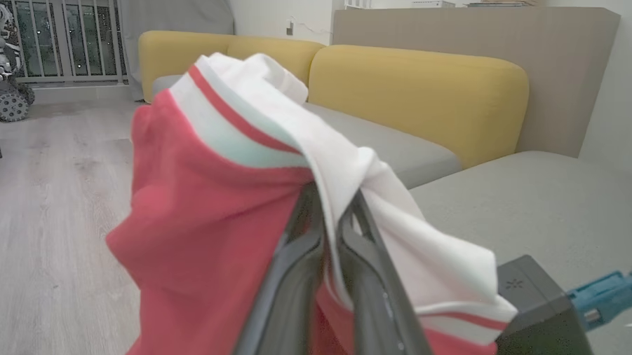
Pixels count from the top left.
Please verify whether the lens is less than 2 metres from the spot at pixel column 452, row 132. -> yes
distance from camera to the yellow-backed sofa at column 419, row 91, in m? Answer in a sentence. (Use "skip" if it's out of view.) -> In camera coordinates, the yellow-backed sofa at column 419, row 91 has a depth of 1.38 metres.
